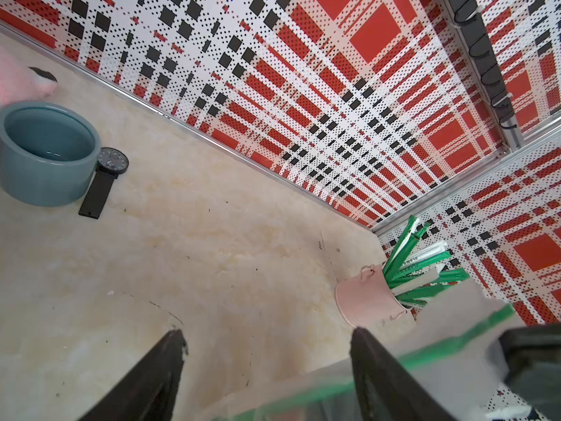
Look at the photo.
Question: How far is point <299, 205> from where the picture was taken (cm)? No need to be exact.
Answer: About 62 cm.

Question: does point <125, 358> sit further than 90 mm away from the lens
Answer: Yes.

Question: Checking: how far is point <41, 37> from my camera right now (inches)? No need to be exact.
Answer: About 14 in.

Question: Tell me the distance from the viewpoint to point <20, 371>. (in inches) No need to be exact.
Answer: About 7 in.

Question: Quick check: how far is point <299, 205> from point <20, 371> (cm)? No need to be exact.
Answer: About 53 cm.

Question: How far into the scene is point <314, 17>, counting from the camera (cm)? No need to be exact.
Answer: About 42 cm.

